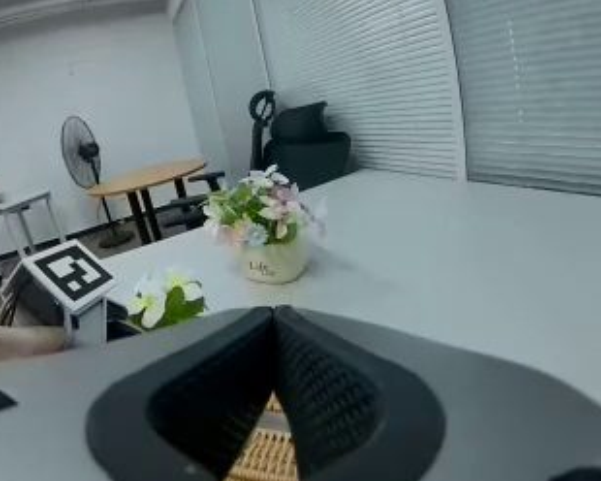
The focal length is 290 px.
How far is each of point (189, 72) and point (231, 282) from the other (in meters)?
3.029

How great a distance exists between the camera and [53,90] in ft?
7.749

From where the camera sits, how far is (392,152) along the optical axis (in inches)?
38.81

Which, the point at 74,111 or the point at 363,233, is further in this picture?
the point at 74,111

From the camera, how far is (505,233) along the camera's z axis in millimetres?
517

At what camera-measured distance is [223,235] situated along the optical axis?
0.514 m

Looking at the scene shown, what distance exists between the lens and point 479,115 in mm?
688

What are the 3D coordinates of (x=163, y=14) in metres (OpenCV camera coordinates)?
(-1.651, -2.664, 2.601)

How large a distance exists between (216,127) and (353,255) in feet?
7.726

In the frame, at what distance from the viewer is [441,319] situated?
1.269 feet

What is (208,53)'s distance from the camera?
2.047 m

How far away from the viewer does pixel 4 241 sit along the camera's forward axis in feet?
8.086

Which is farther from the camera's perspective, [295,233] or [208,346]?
[295,233]

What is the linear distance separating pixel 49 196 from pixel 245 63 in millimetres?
2432

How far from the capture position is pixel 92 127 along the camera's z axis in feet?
8.909

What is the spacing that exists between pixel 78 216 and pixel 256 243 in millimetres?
3572

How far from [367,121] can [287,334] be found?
41.79 inches

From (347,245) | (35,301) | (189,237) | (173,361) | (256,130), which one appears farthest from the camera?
(256,130)

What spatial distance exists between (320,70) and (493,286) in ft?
3.481

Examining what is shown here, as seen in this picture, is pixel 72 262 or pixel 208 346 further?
pixel 72 262

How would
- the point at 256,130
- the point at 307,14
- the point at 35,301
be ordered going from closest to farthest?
the point at 35,301, the point at 307,14, the point at 256,130

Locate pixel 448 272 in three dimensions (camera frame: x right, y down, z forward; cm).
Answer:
(24.1, 5.9, 47.0)

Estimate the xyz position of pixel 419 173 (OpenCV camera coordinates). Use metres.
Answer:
(0.398, -0.208, 0.927)
